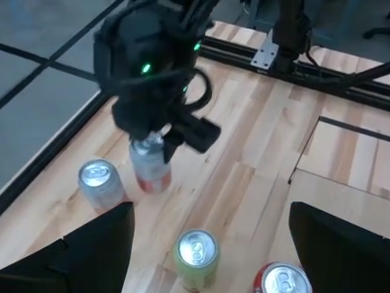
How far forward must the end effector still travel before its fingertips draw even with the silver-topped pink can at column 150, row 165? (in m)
0.34m.

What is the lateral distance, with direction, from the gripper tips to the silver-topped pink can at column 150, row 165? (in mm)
68mm to the left.

